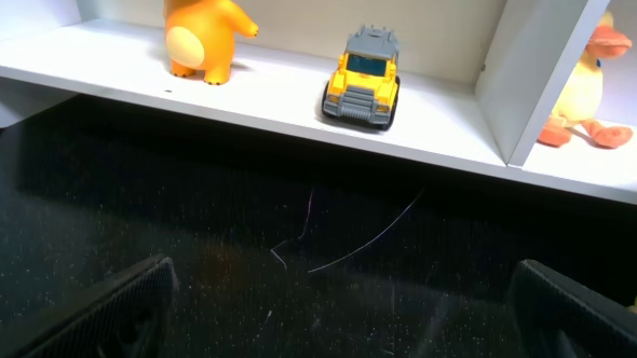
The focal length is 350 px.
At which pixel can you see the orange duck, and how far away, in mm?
[200,33], 309 mm

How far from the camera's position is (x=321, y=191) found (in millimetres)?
385

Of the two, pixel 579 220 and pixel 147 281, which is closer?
pixel 147 281

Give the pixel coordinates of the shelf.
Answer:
(254,102)

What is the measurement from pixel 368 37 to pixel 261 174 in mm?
188

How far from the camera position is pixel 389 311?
0.887 ft

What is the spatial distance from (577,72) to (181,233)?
38.8 centimetres

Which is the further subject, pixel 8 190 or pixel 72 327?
pixel 8 190

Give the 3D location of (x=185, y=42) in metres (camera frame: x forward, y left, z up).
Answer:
(0.313, 0.120, 0.123)

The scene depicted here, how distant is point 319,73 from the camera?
0.40m

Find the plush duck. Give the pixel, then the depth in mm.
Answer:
(588,87), 320 mm

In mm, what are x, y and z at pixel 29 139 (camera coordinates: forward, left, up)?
(403, 334, 46)

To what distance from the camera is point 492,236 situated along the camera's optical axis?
0.35 meters

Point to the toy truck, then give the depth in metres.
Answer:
(364, 77), 0.283 metres

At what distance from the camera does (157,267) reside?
3.74 inches

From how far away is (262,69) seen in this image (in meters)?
0.39

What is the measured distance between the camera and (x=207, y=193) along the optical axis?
360mm

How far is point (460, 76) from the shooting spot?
42.9 centimetres

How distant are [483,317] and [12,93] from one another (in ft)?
1.82

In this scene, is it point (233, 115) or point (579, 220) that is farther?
point (579, 220)

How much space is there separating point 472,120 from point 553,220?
0.516 ft
